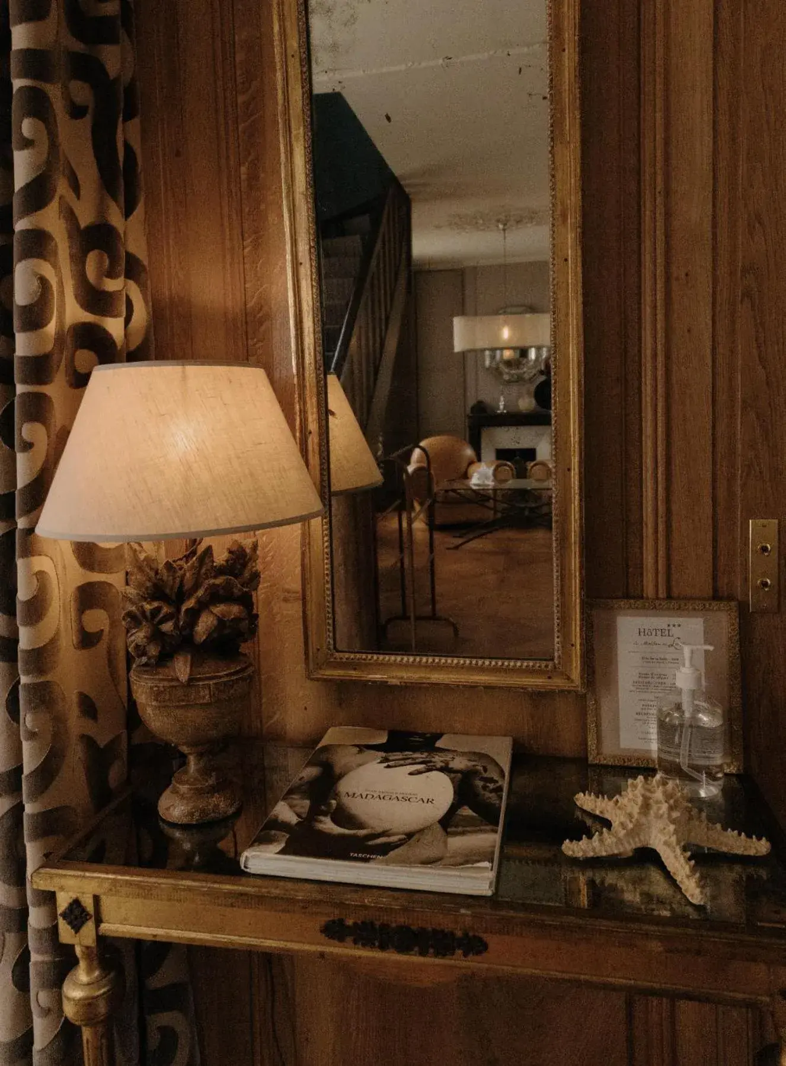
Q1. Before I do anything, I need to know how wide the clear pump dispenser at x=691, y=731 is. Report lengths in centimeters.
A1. 7.5 centimeters

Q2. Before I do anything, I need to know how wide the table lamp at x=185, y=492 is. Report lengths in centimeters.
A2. 31.8 centimeters

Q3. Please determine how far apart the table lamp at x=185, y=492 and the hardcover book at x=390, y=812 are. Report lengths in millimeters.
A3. 423 millimeters

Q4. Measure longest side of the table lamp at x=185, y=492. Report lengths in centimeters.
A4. 51.9 centimeters

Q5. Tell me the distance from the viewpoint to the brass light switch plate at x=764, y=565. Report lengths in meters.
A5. 1.501 meters

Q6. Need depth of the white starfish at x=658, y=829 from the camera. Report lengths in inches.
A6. 51.5 inches

